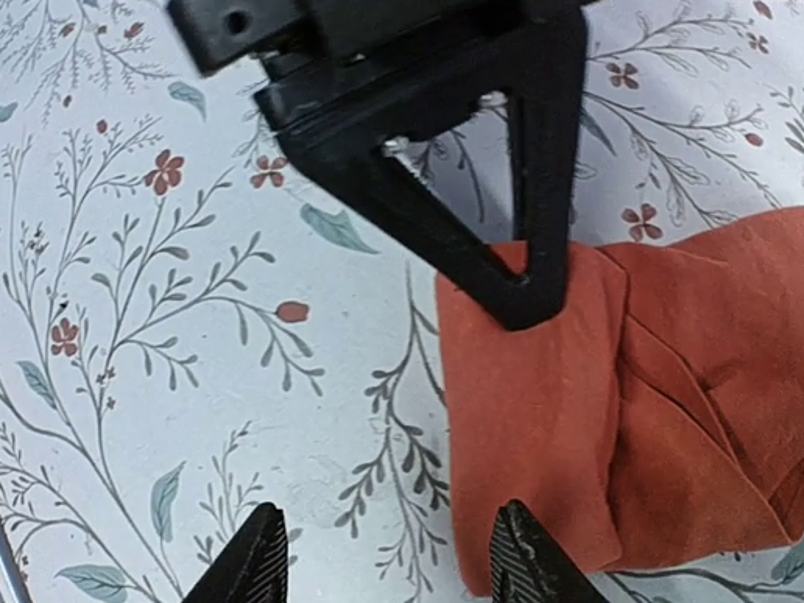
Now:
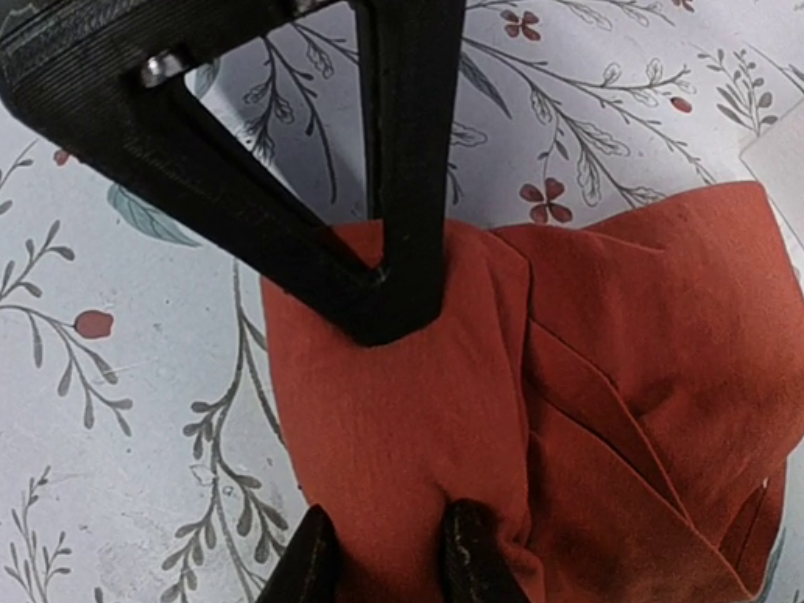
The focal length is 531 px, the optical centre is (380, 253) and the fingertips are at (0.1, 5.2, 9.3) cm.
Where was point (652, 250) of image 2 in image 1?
[720, 263]
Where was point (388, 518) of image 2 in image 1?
[514, 457]
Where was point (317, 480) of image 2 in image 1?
[467, 429]
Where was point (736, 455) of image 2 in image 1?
[784, 426]
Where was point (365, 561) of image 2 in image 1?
[496, 490]
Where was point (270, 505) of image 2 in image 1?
[429, 448]
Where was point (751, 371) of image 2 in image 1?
[798, 359]
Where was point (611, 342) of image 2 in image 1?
[687, 333]
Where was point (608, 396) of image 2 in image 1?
[683, 374]
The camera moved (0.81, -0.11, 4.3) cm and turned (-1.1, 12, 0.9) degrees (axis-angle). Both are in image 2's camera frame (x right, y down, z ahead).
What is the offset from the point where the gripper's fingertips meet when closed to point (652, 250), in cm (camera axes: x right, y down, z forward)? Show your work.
Match in image 1: (720, 263)
Lens distortion: too large to triangulate
Depth by eye ≈ 11.3 cm
Right of the camera ≈ 6.3 cm
Down from the camera ≈ -0.1 cm
Offset = (right, down, depth) − fingertips = (6.3, -0.1, 11.3) − (0.1, 5.2, 9.3) = (6.2, -5.3, 2.0) cm
Would the fingertips close on that exact spot? no
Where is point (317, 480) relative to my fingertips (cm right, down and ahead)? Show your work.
Match in image 1: (467, 429)
Lens distortion: too large to triangulate
Depth by eye ≈ 9.3 cm
Right of the camera ≈ -1.2 cm
Down from the camera ≈ 4.3 cm
Offset = (right, down, depth) − fingertips = (-1.2, 4.3, 9.3) − (0.1, 5.2, 9.3) = (-1.3, -0.9, 0.0) cm
Would the fingertips close on that exact spot? yes
